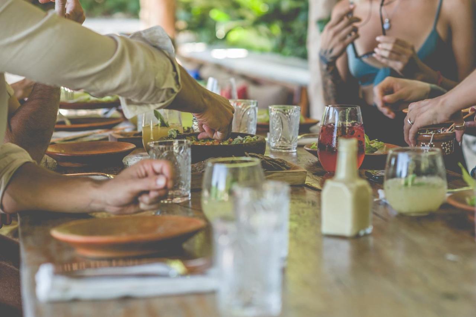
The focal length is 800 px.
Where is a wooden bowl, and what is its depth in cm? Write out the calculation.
Position in the image: (127, 235)
Edge pixels: (55, 238), (205, 225)
Span in pixels = √((205 − 55)² + (238 − 225)²) = 151 px
Actual span ≈ 20.9 cm
Depth = focal length × actual span ÷ span in pixels = 800 × 20.9 ÷ 151 = 110.7 cm
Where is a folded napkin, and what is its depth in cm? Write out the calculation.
Position in the image: (119, 282)
Edge pixels: (37, 284), (216, 281)
Span in pixels = √((216 − 37)² + (284 − 281)²) = 179 px
Actual span ≈ 22.2 cm
Depth = focal length × actual span ÷ span in pixels = 800 × 22.2 ÷ 179 = 99.2 cm
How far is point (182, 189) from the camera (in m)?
1.456
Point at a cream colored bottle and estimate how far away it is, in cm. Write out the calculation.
Position in the image: (346, 196)
Edge pixels: (345, 235), (347, 138)
Span in pixels = √((347 − 345)² + (235 − 138)²) = 97 px
Actual span ≈ 14.3 cm
Depth = focal length × actual span ÷ span in pixels = 800 × 14.3 ÷ 97 = 117.9 cm
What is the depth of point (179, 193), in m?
1.453
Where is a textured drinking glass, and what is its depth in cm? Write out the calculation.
Position in the image: (248, 265)
Edge pixels: (248, 211), (249, 315)
Span in pixels = √((249 − 248)² + (315 − 211)²) = 104 px
Actual span ≈ 12.1 cm
Depth = focal length × actual span ÷ span in pixels = 800 × 12.1 ÷ 104 = 93.1 cm
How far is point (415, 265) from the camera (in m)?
1.082
